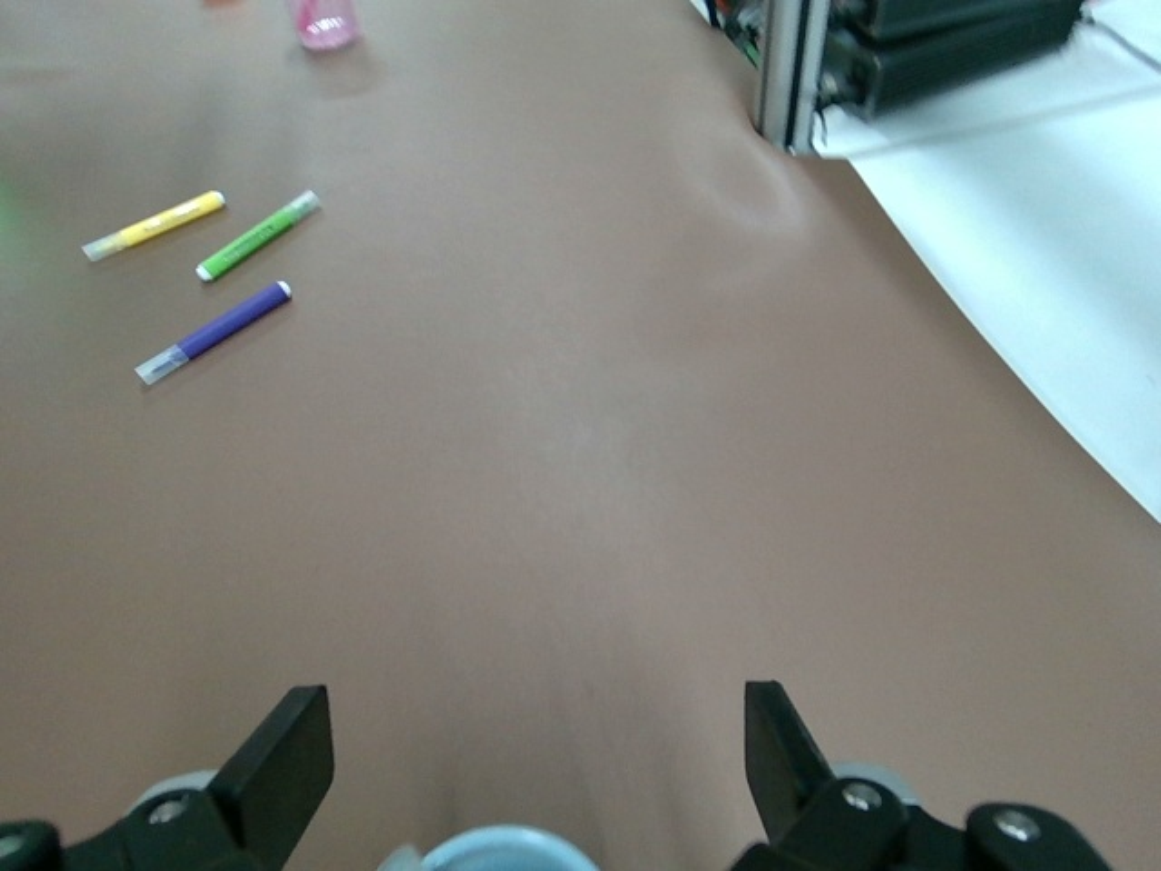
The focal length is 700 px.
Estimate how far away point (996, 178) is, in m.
0.585
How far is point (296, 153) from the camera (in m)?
0.737
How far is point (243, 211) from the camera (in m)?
0.675
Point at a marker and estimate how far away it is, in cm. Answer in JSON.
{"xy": [276, 294], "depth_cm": 57.2}
